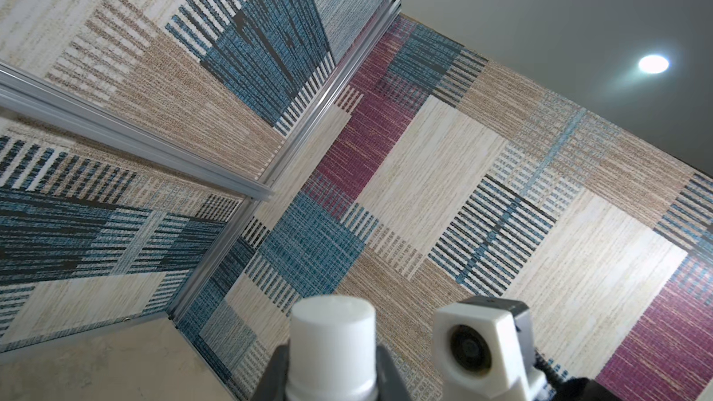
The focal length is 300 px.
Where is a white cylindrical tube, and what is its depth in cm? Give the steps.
Pixel: (332, 395)
Endpoints: (287, 381), (375, 381)
Apparent span = 375 - 287 = 88 px
Physical span ≈ 2.2 cm
Depth = focal length * physical span / apparent span = 300 * 2.2 / 88 = 7.5 cm
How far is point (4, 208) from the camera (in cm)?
36.7
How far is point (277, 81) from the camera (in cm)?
61.3
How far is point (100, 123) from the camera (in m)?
0.34
